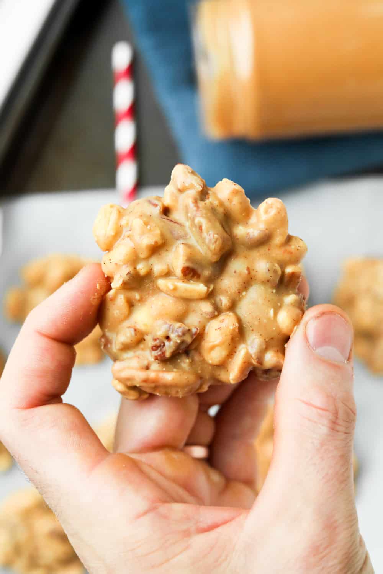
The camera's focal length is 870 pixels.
Point (118, 152) sits 38 centimeters from the camera.
Measured from the camera, point (194, 296) is 20 centimeters away.
Looking through the camera, the red and white striped straw near (125, 122) is about 38 centimeters away.
